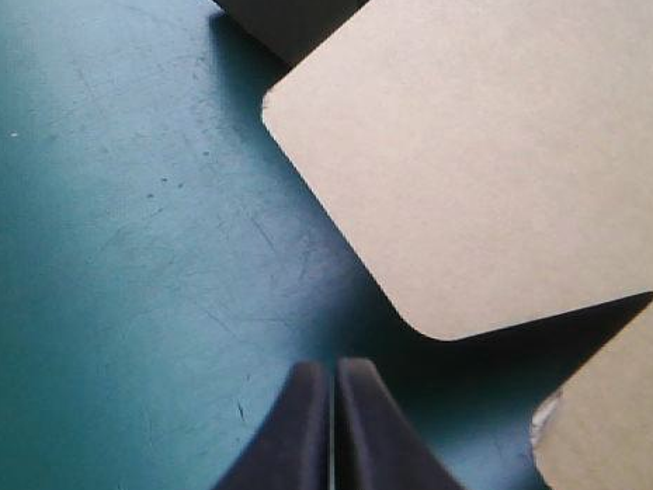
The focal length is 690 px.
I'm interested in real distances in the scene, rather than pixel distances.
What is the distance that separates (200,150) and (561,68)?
8.36 inches

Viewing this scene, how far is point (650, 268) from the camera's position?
23.2 cm

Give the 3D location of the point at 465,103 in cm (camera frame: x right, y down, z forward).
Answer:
(5.2, -5.3, 26.0)

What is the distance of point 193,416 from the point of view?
0.962ft

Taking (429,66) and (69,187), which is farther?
(69,187)

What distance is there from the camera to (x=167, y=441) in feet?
0.939

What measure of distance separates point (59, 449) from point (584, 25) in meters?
0.265

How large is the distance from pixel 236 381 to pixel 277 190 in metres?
0.116

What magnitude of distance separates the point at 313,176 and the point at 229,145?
15.2cm

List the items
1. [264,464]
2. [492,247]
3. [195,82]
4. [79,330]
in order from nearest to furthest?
1. [264,464]
2. [492,247]
3. [79,330]
4. [195,82]

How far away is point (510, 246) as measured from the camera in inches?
9.46

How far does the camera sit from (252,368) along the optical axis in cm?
30.7

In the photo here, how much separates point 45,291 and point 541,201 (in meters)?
0.232

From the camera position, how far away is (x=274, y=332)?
0.319 m

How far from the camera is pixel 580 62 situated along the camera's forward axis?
25.7 cm

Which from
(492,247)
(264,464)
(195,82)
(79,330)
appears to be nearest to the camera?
(264,464)

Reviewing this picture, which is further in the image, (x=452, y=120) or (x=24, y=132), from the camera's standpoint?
(x=24, y=132)

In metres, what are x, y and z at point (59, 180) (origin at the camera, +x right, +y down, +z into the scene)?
(-0.147, -0.036, 0.384)

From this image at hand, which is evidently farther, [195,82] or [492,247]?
[195,82]

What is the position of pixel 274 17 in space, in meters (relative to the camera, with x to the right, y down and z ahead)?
(-0.032, -0.140, 0.424)

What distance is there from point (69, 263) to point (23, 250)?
27 mm

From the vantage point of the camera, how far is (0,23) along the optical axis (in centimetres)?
48.5

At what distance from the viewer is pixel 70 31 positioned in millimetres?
477
